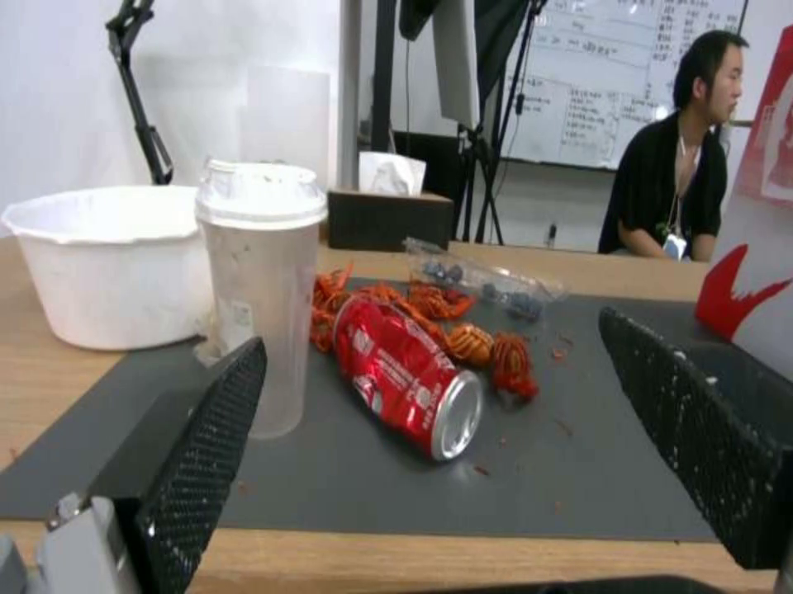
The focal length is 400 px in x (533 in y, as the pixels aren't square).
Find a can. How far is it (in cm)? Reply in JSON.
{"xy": [405, 378], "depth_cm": 30.1}
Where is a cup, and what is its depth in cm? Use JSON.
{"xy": [260, 211], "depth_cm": 24.0}
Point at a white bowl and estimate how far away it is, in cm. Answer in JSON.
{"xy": [116, 258], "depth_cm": 34.7}
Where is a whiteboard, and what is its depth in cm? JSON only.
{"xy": [595, 81], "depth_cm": 250.2}
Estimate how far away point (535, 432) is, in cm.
33.1
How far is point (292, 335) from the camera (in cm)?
28.2
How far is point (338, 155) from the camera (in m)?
0.799
